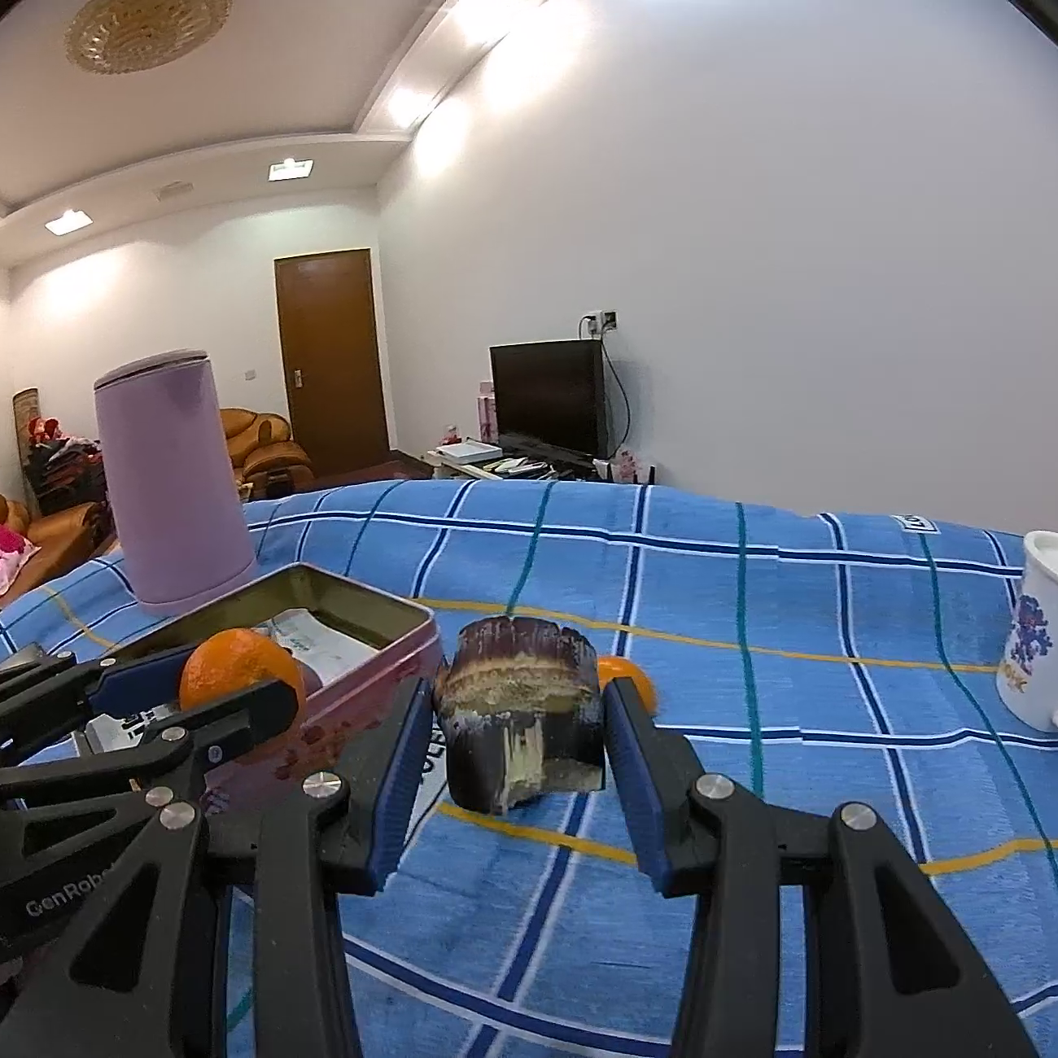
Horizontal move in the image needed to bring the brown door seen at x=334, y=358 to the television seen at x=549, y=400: right.
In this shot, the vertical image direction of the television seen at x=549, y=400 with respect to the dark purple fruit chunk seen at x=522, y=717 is up.
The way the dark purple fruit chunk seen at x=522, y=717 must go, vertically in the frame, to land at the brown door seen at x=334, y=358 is up.
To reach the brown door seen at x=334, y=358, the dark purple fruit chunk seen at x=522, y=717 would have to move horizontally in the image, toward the left.
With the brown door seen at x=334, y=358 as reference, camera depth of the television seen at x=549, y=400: closer.
